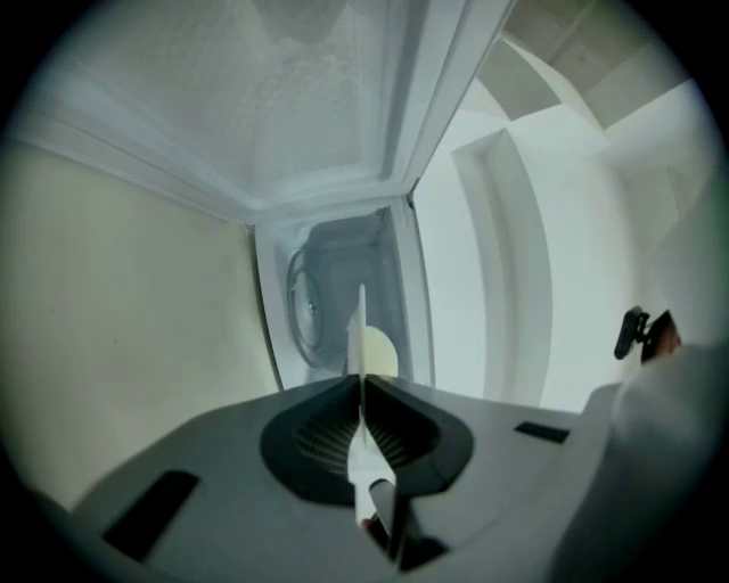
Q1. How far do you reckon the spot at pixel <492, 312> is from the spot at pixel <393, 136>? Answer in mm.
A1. 620 mm

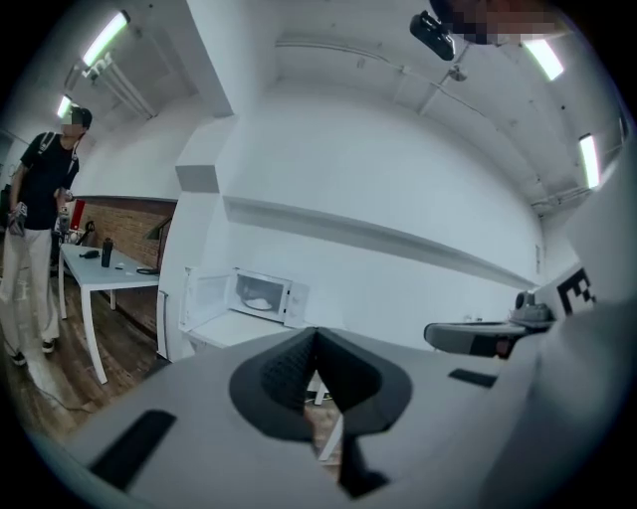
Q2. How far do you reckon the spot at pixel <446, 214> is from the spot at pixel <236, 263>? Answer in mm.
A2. 1784 mm

